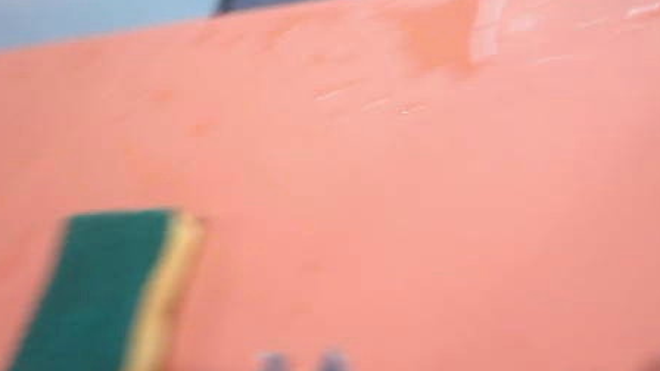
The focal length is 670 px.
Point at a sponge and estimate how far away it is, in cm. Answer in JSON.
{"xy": [84, 367], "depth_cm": 31.6}
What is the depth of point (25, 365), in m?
0.33
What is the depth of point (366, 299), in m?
0.33
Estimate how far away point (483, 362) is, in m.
0.30
